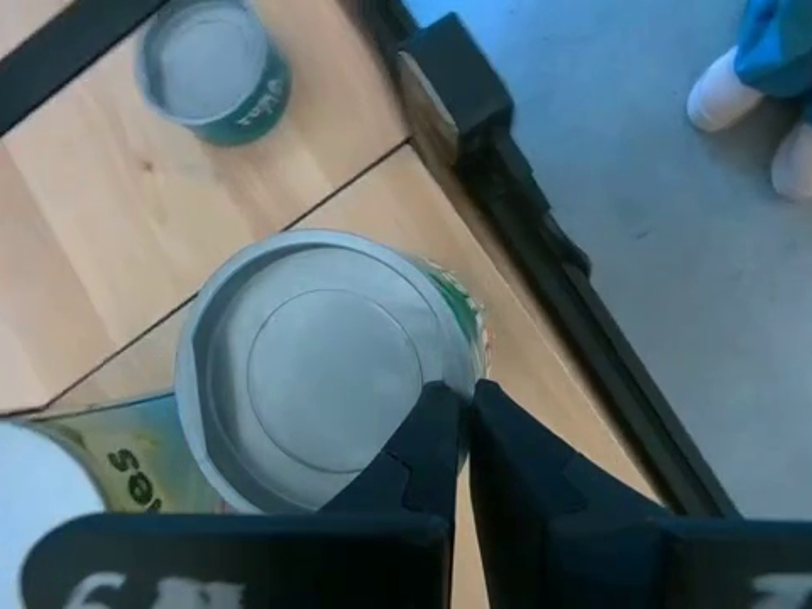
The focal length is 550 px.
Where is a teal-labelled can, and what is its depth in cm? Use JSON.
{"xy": [215, 76], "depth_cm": 25.3}
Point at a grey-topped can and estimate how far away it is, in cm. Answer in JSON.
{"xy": [330, 322], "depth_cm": 12.0}
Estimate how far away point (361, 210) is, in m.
0.224
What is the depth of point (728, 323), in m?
1.042
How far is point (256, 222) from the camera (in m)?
0.278
